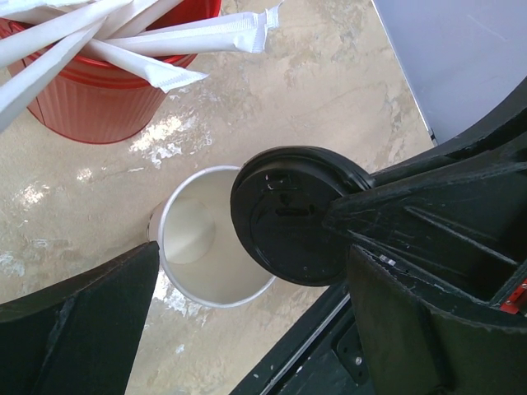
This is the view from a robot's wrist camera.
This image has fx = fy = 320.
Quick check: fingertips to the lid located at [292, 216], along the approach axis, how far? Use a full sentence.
The fingertips would come level with the lid located at [292, 216] after a forward move of 2.3 centimetres.

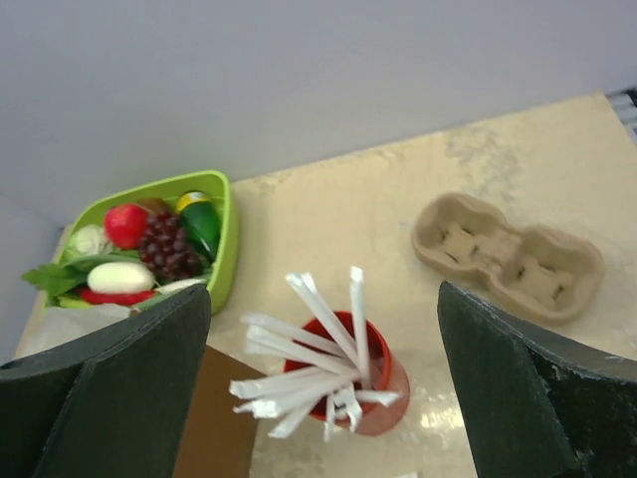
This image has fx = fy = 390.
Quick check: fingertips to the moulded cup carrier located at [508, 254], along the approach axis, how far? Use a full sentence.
The fingertips would come level with the moulded cup carrier located at [508, 254] after a forward move of 20.7 centimetres.

